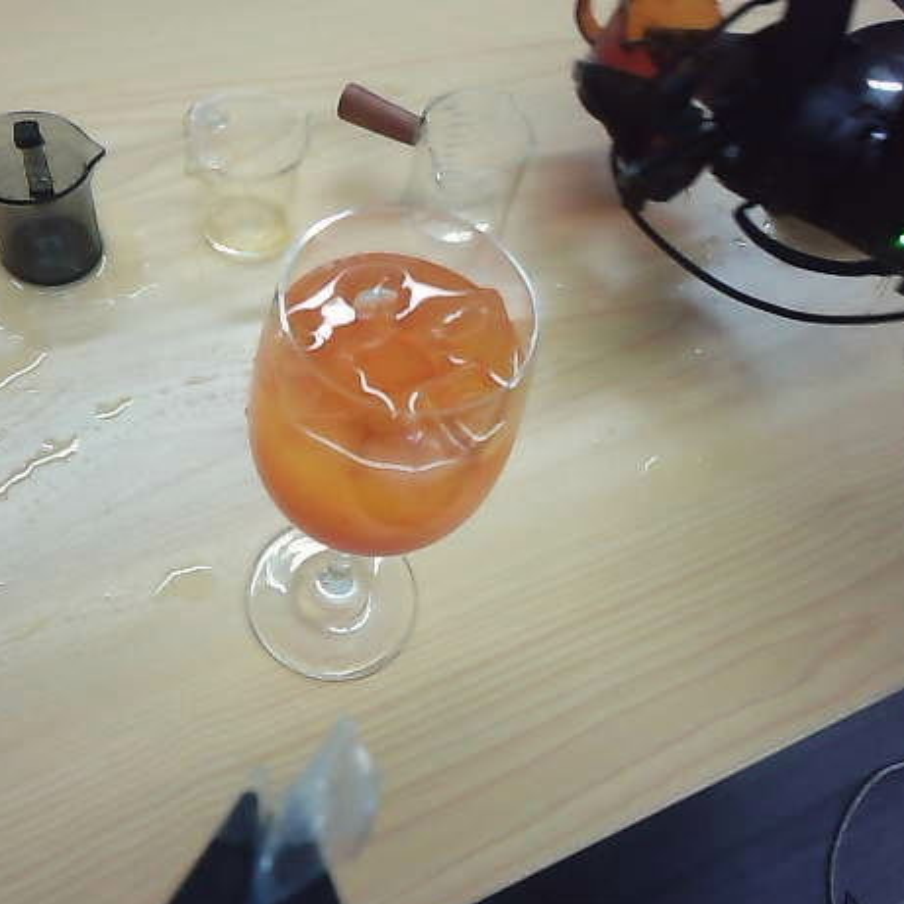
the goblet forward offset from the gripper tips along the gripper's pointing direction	5.5 inches
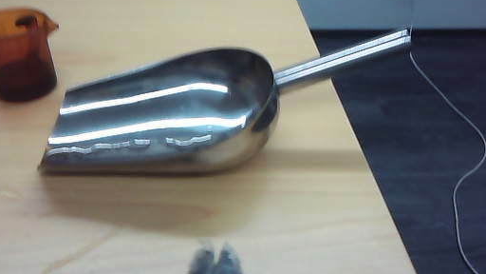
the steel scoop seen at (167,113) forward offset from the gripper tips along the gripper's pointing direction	7.8 inches
